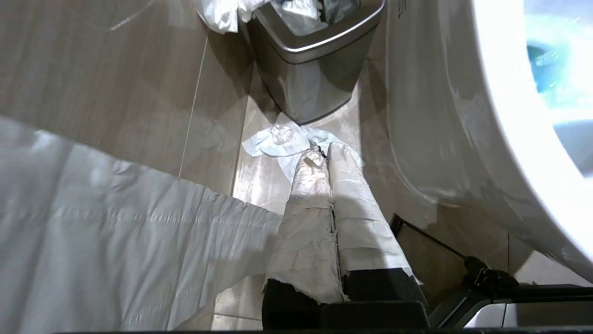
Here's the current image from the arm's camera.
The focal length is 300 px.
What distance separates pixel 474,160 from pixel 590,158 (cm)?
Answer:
The distance is about 19 cm.
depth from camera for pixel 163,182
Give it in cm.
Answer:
About 16 cm.
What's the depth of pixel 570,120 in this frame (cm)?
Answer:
Close to 42 cm.
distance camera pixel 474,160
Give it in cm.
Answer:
I'd say 34 cm.
